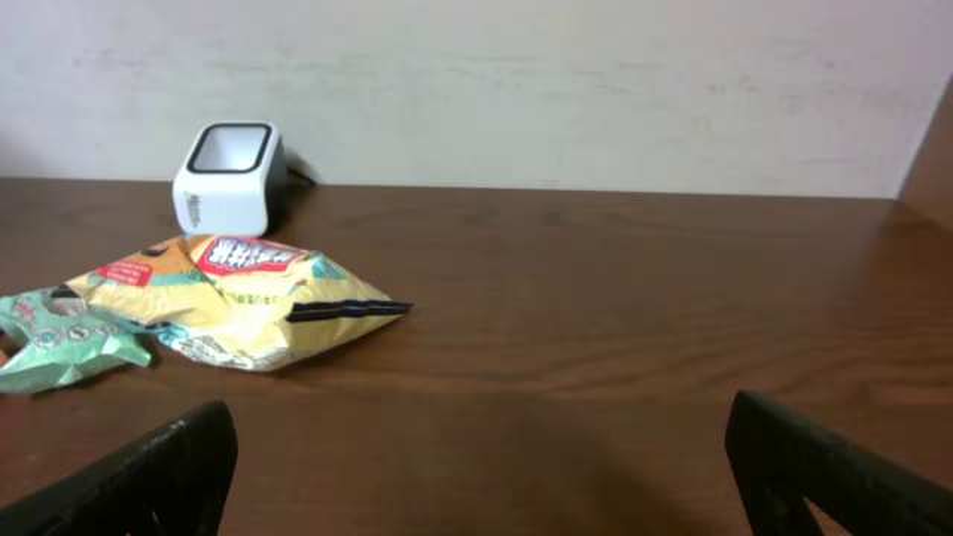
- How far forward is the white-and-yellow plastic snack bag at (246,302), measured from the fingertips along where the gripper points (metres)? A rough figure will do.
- 0.21 m.
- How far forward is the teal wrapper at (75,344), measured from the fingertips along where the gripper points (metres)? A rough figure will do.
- 0.19 m.
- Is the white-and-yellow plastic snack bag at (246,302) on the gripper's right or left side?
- Confirmed: left.
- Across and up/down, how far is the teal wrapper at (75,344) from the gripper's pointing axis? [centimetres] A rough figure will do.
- It's 26 cm left and 10 cm down in the gripper's frame.
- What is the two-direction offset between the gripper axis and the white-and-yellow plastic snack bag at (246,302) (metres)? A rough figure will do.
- Shift 0.15 m left and 0.09 m down.
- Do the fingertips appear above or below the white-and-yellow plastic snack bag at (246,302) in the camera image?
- The fingertips appear below the white-and-yellow plastic snack bag at (246,302) in the camera image.
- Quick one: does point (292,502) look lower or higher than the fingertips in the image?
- In the image, point (292,502) appears lower than the fingertips.
